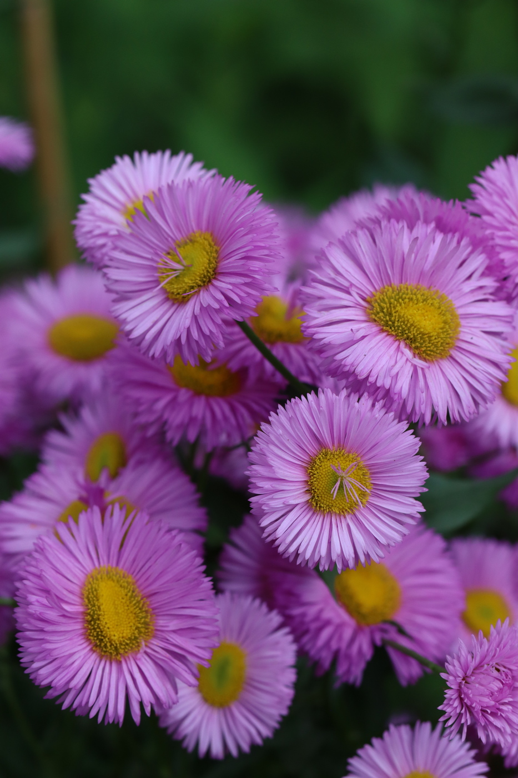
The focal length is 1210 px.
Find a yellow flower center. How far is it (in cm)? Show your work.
Pixel: (115, 613)
Endpoints: (102, 566), (127, 655)
Size in the image = sqrt((127 - 102)^2 + (655 - 566)^2) = 92 px
Actual size ≈ 1.9 cm
Distance = focal length * actual size / size in the image = 1210 * 1.9 / 92 = 25.0 cm
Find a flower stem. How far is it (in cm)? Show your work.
Pixel: (276, 362)
Endpoints: (236, 321), (307, 394)
Size in the image = sqrt((307 - 236)^2 + (394 - 321)^2) = 102 px
Actual size ≈ 2.1 cm
Distance = focal length * actual size / size in the image = 1210 * 2.1 / 102 = 24.9 cm
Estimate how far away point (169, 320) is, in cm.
24.8
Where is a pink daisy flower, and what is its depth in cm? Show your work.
Pixel: (114, 614)
Endpoints: (92, 509), (137, 722)
Size in the image = sqrt((137 - 92)^2 + (722 - 509)^2) = 218 px
Actual size ≈ 4.4 cm
Distance = focal length * actual size / size in the image = 1210 * 4.4 / 218 = 24.4 cm
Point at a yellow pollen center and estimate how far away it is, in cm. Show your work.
Pixel: (417, 318)
Endpoints: (374, 293), (455, 340)
Size in the image = sqrt((455 - 374)^2 + (340 - 293)^2) = 94 px
Actual size ≈ 1.9 cm
Distance = focal length * actual size / size in the image = 1210 * 1.9 / 94 = 24.5 cm
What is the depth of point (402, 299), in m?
0.252
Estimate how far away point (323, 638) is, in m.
0.262
